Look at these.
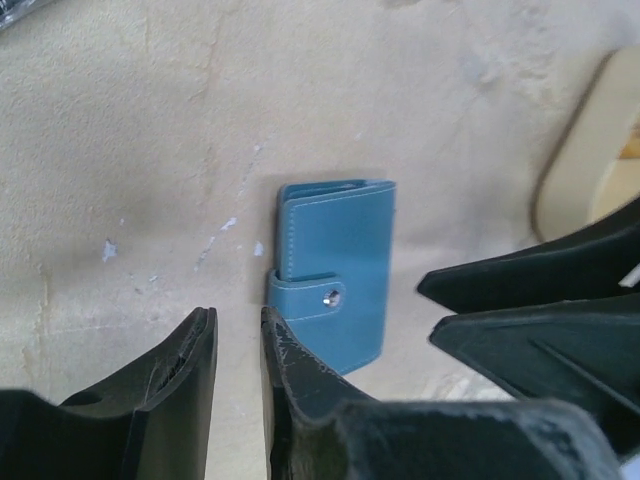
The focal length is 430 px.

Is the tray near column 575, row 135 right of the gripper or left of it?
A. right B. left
A. right
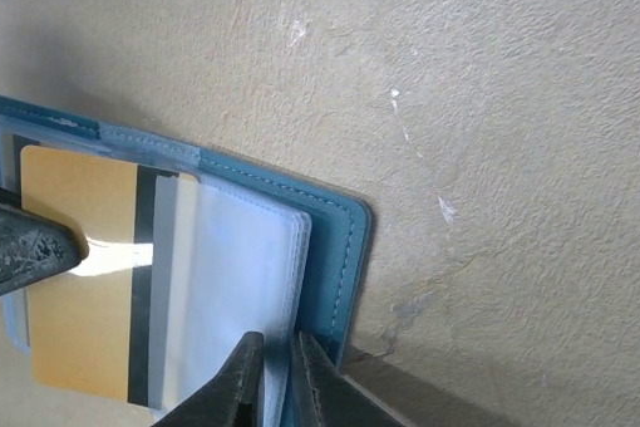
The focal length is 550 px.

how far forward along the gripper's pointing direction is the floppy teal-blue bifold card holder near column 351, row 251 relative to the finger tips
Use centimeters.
0.9 centimeters
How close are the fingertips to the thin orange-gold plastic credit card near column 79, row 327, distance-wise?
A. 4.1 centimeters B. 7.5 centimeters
B. 7.5 centimeters
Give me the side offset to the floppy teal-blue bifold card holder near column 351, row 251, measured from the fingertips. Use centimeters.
1.9 centimeters right
